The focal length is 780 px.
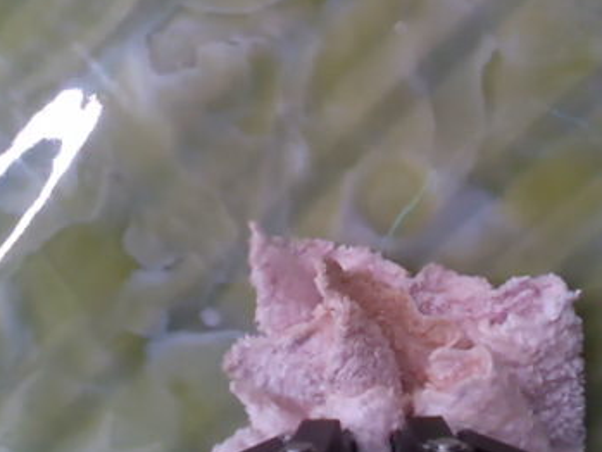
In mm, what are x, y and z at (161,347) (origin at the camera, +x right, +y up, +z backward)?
(-50, -44, -288)

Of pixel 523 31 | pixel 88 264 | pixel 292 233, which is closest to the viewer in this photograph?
pixel 523 31

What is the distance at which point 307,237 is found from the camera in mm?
266

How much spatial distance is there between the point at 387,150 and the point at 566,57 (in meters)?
0.06

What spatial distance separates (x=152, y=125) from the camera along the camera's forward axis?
0.895 feet

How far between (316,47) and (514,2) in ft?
0.21

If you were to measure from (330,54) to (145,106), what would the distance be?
0.07m

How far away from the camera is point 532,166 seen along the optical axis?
0.24m

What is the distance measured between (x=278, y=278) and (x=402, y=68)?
8.3 cm

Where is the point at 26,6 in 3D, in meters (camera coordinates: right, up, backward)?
(-0.093, 0.075, -0.278)

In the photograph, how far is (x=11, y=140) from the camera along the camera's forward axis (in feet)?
0.94

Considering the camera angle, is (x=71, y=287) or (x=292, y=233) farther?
(x=71, y=287)

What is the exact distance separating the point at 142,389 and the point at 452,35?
167 mm

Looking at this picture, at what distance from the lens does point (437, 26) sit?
0.797 ft

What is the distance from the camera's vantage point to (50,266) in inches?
11.52

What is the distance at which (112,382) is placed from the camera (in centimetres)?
29.5

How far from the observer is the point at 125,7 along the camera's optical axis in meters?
0.27

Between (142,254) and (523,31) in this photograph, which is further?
(142,254)

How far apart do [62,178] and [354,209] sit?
10.4 cm

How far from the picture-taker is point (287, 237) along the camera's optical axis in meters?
0.27

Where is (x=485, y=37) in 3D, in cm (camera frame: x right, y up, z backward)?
(5.8, 5.9, -24.0)

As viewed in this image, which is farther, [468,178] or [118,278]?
[118,278]

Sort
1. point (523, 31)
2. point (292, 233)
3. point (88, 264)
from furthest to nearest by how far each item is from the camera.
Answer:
point (88, 264) → point (292, 233) → point (523, 31)
